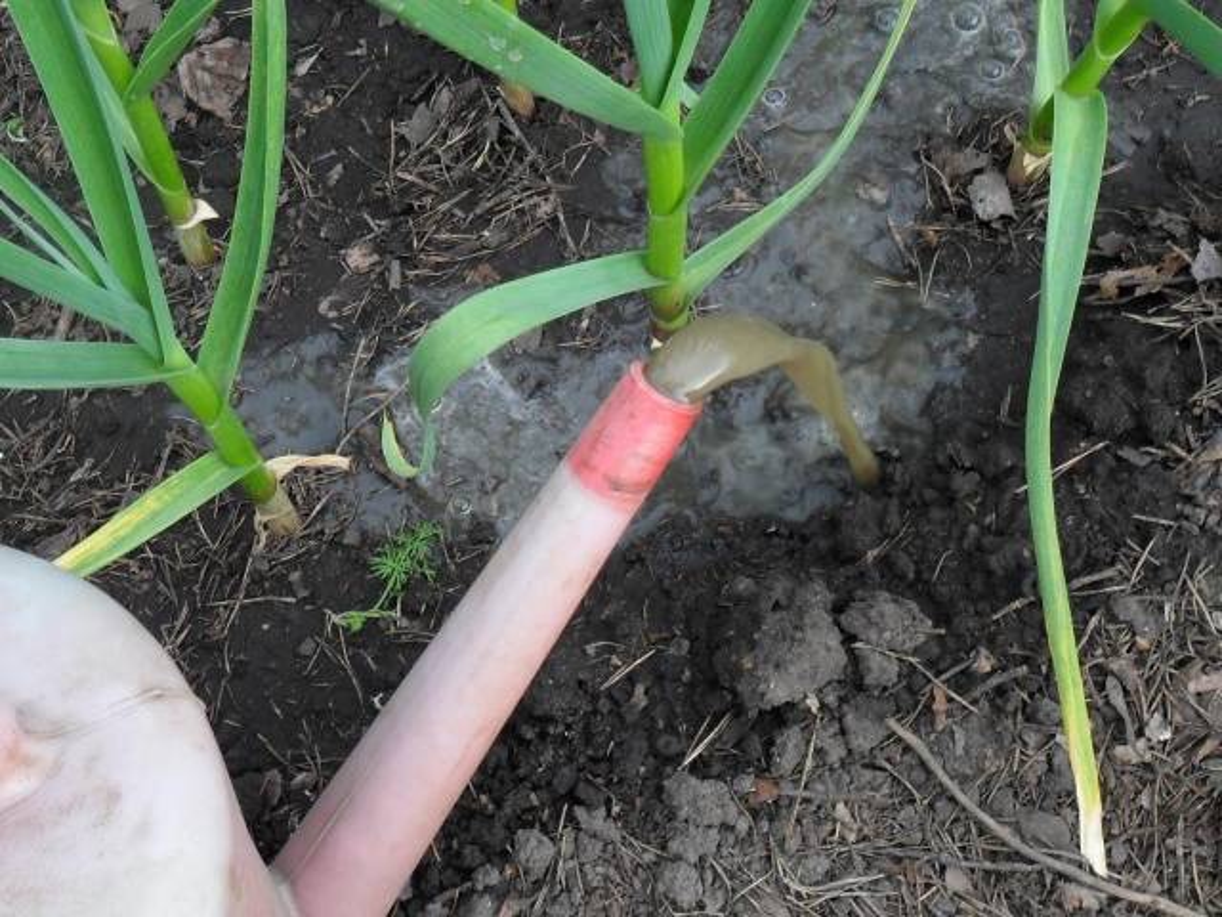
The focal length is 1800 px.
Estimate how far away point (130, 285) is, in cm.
60.8
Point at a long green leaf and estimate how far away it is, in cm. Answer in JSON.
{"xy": [1045, 379], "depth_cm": 58.0}
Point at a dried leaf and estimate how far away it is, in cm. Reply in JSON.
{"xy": [216, 75], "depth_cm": 83.2}
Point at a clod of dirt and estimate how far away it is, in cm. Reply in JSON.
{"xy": [781, 644], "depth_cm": 67.5}
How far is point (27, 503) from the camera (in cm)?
77.4
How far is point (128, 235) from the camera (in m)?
0.598
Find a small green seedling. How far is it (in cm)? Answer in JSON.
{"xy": [398, 574], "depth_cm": 74.1}
